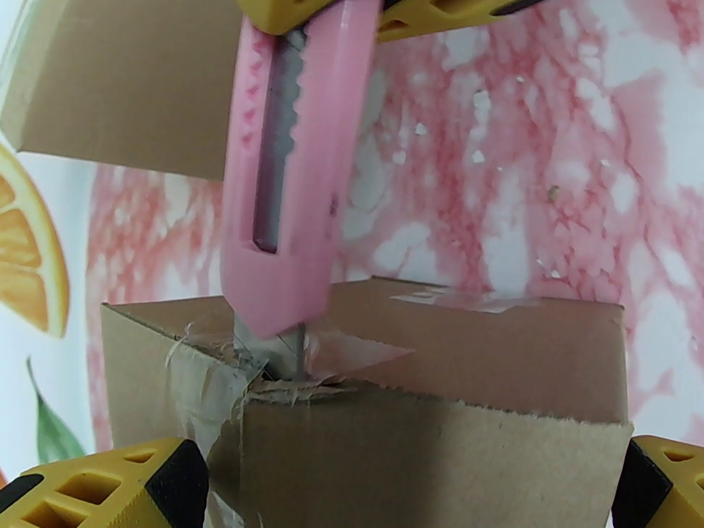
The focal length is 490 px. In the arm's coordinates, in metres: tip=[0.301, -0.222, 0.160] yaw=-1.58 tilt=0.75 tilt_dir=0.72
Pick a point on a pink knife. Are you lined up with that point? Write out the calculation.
Pink knife: pixel (330, 146)
Going straight down, the gripper lands at: (379, 456)
Error right in the image ≈ 0.004 m
Error up in the image ≈ 0.057 m
Image right, in the arm's axes = (cos(yaw), sin(yaw)) = (cos(-1.58), sin(-1.58)) = (-0.009, -1.000)
Image up, in the arm's axes = (-sin(yaw), cos(yaw)) = (1.000, -0.009)
Move = error right × image right + error up × image up = 0.004 × (-0.009, -1.000) + 0.057 × (1.000, -0.009) = (0.057, -0.005) m
Target = tip + move = (0.301, -0.222) + (0.057, -0.005) = (0.358, -0.227) m
Distance to move = √(0.057² + (-0.005)²) = 0.057 m
Lined up (within 0.02 m)? 0.057 ≥ 0.02, so no
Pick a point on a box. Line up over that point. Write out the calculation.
Box: pixel (418, 481)
Going straight down, the gripper lands at: (379, 456)
Error right in the image ≈ 0.012 m
Error up in the image ≈ 0.000 m
Image right, in the arm's axes = (cos(yaw), sin(yaw)) = (cos(-1.58), sin(-1.58)) = (-0.009, -1.000)
Image up, in the arm's axes = (-sin(yaw), cos(yaw)) = (1.000, -0.009)
Move = error right × image right + error up × image up = 0.012 × (-0.009, -1.000) + 0.000 × (1.000, -0.009) = (0.000, -0.012) m
Target = tip + move = (0.301, -0.222) + (0.000, -0.012) = (0.301, -0.234) m
Distance to move = √(0.000² + (-0.012)²) = 0.012 m
Lined up before the move (within 0.02 m)? 0.012 < 0.02, so yes
